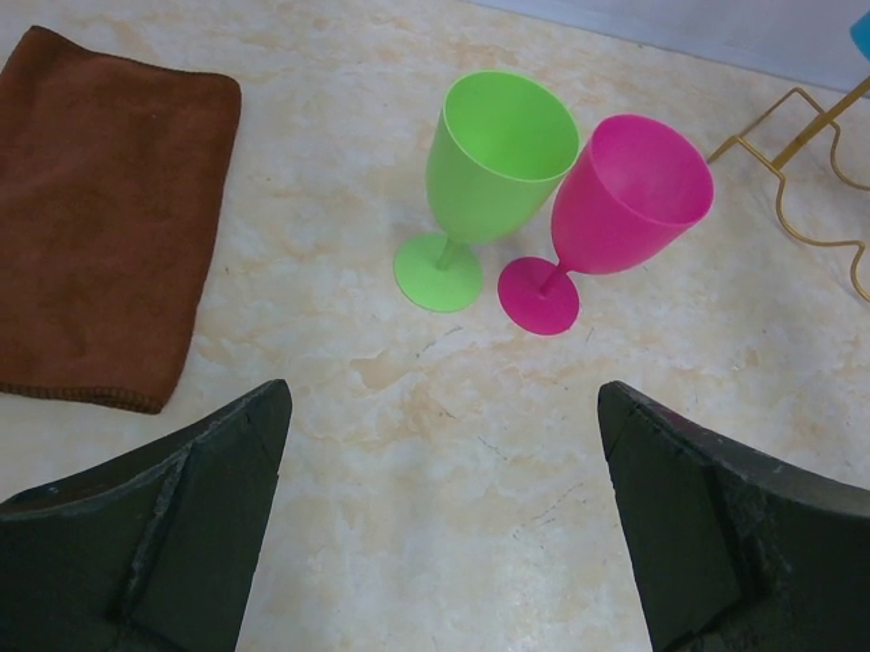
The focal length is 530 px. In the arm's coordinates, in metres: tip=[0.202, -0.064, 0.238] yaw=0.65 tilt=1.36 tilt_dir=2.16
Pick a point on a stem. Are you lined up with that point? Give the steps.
Stem: at (545, 291)
Spot straight below the gripper: (357, 513)
Error right in the image ≈ 0.143 m
Error up in the image ≈ 0.183 m
Image right, in the arm's axes = (cos(yaw), sin(yaw)) = (cos(0.65), sin(0.65)) = (0.796, 0.605)
Image up, in the arm's axes = (-sin(yaw), cos(yaw)) = (-0.605, 0.796)
Move = error right * image right + error up * image up = 0.143 * (0.796, 0.605) + 0.183 * (-0.605, 0.796) = (0.003, 0.232) m
Target = tip + move = (0.202, -0.064) + (0.003, 0.232) = (0.205, 0.168) m
Distance to move = sqrt(0.003^2 + 0.232^2) = 0.232 m
Lined up (within 0.02 m)? 0.232 >= 0.02, so no
